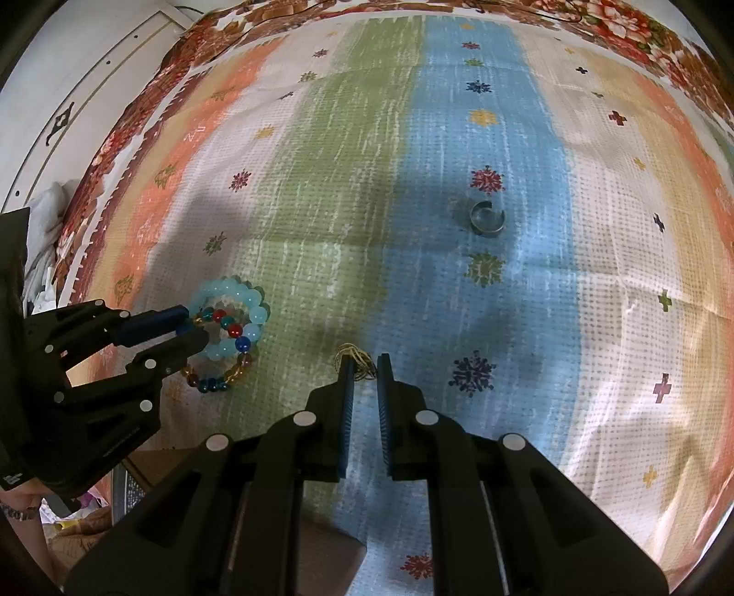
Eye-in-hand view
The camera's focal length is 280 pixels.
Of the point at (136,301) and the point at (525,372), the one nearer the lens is the point at (525,372).
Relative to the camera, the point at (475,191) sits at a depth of 15.7 cm.
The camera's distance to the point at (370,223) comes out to 16.8 cm.
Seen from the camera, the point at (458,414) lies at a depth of 12.6 cm.
